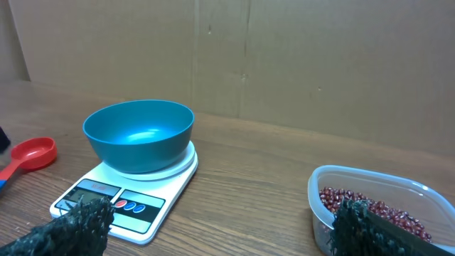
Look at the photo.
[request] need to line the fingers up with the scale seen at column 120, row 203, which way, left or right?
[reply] Confirmed: left.
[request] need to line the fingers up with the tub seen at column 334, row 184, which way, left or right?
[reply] Confirmed: right.
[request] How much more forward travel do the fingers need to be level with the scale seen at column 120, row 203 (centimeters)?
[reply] Roughly 17.1 cm ahead of the tips.
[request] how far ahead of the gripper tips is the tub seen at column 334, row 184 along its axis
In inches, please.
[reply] 7.6 in.
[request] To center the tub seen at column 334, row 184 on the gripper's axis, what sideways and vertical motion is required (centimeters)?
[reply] The sideways and vertical offset from the gripper's axis to the tub seen at column 334, row 184 is 15.3 cm to the right and 13.8 cm down.
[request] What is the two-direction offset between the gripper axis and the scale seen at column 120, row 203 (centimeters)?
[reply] The gripper should go 14.6 cm to the left and 15.5 cm down.
